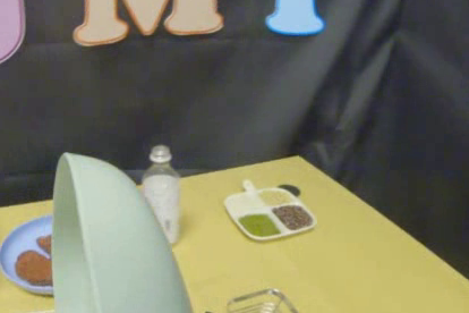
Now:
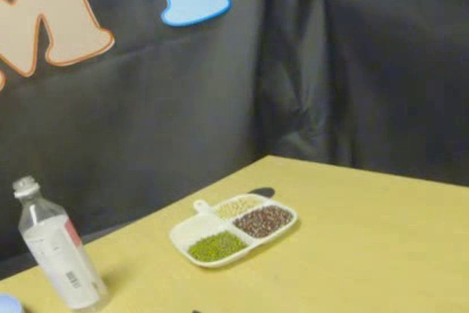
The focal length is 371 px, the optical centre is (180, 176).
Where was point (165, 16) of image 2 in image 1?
[269, 20]
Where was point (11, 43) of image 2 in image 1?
[143, 3]
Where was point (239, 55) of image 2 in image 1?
[312, 71]
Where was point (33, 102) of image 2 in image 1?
[139, 55]
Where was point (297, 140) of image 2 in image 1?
[321, 150]
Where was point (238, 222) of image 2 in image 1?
[276, 211]
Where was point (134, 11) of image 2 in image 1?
[246, 6]
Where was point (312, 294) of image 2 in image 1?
[312, 273]
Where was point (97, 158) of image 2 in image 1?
[171, 117]
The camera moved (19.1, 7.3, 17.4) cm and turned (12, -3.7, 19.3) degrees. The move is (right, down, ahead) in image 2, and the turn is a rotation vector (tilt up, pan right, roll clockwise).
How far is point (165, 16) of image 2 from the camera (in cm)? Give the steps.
In image 1: (269, 20)
Lens distortion: too large to triangulate
Estimated depth ≈ 77.7 cm
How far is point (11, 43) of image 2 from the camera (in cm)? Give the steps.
In image 1: (143, 3)
Lens distortion: too large to triangulate
Estimated depth ≈ 65.7 cm
